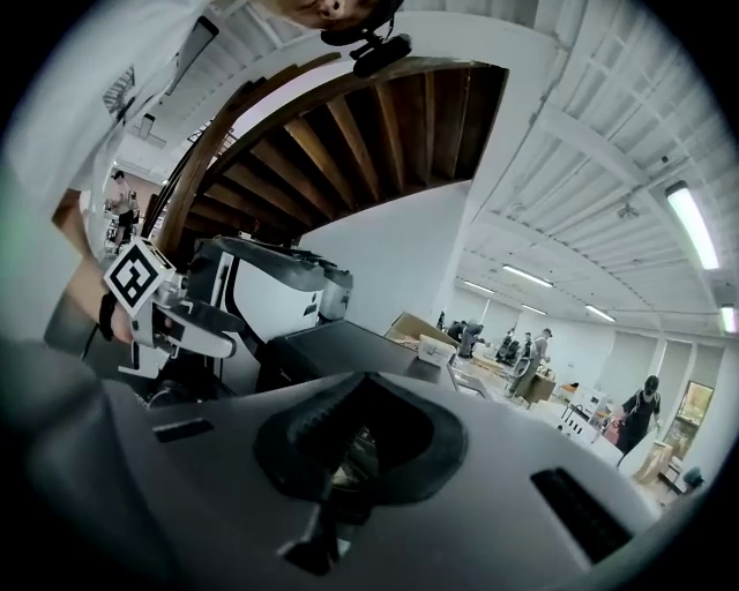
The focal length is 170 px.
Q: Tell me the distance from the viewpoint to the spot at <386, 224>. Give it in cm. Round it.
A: 178 cm
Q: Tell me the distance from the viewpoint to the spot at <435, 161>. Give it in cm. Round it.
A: 136 cm
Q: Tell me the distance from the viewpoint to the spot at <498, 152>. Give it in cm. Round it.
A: 91 cm
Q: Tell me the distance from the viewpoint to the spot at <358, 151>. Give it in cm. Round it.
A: 107 cm
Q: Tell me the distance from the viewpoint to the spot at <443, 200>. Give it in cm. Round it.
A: 164 cm
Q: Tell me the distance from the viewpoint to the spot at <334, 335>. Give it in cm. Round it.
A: 69 cm
